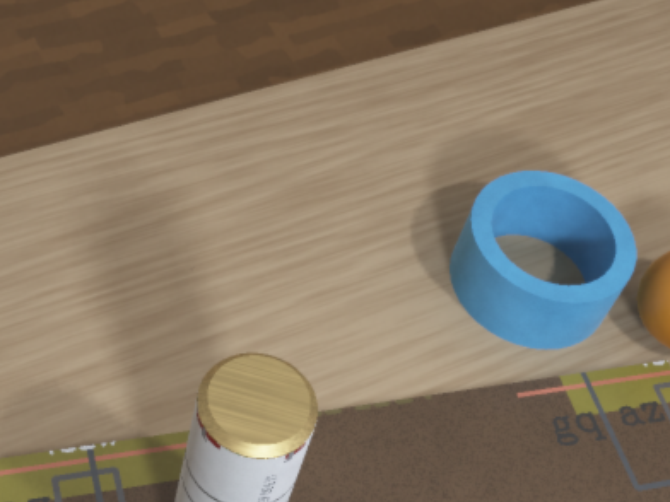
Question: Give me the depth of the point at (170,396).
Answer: 68.5 centimetres

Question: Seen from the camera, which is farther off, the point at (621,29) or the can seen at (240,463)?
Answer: the point at (621,29)

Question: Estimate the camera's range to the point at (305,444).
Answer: 53.6 centimetres

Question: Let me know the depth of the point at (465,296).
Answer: 76.0 centimetres

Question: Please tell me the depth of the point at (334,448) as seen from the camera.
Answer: 68.4 centimetres

